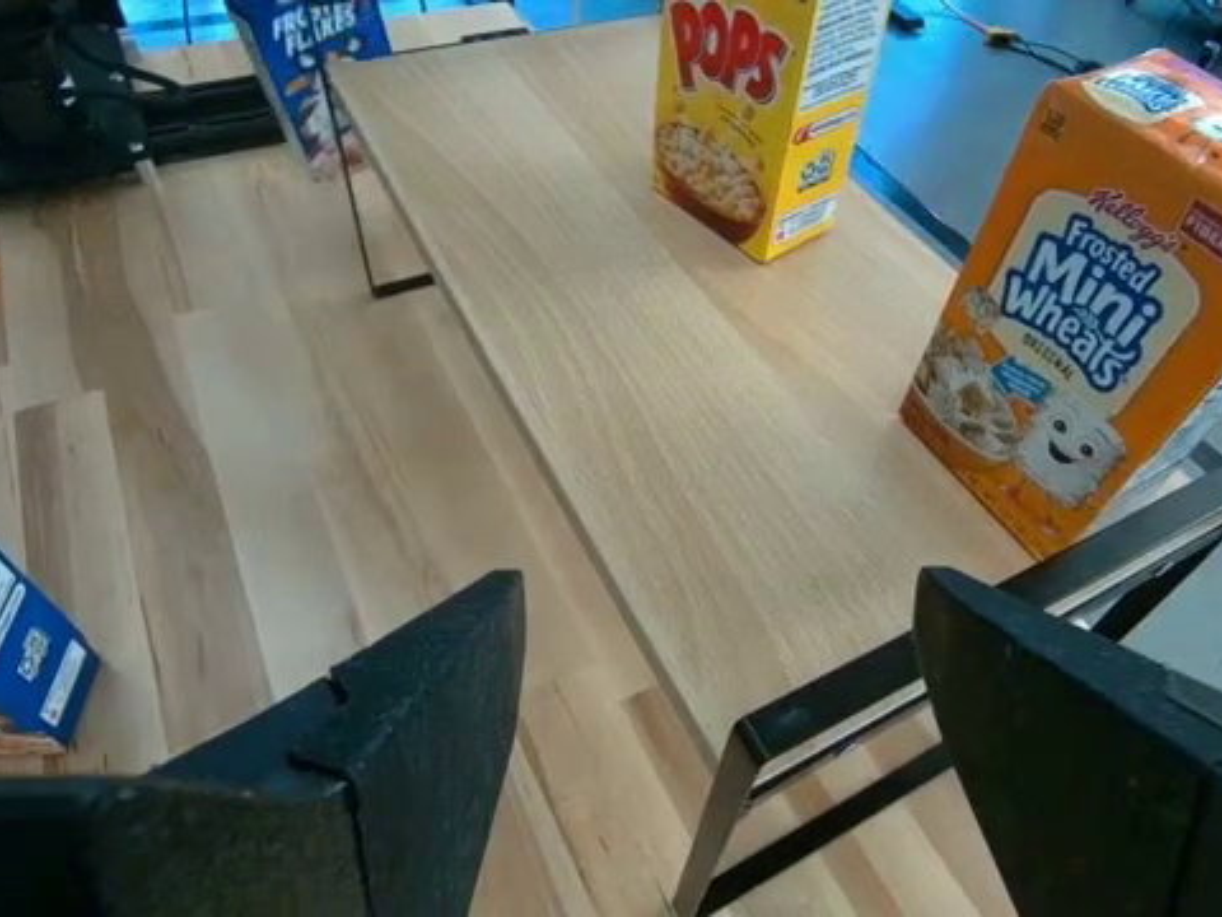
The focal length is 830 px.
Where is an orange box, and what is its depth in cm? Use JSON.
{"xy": [1187, 225], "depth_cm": 18.2}
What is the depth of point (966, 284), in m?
0.242
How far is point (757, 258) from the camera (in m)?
0.338
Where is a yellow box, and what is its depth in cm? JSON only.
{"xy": [765, 59], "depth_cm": 28.3}
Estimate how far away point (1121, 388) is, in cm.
21.0
